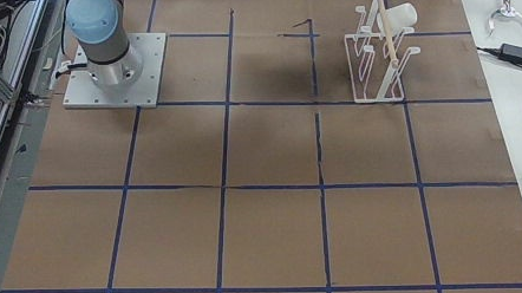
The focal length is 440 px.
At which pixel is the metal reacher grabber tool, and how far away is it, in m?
(507, 10), 1.418 m
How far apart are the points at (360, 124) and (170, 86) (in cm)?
53.1
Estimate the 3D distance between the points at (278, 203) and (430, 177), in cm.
37.9
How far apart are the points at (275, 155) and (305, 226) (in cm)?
19.6
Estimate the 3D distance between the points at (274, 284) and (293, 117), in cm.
42.4
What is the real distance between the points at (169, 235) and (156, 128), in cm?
29.2
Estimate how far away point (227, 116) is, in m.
1.16
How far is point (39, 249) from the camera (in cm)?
98.7
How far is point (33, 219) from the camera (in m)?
1.03
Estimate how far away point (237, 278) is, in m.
0.96
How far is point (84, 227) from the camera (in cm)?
101.4
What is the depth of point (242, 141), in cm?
112.3
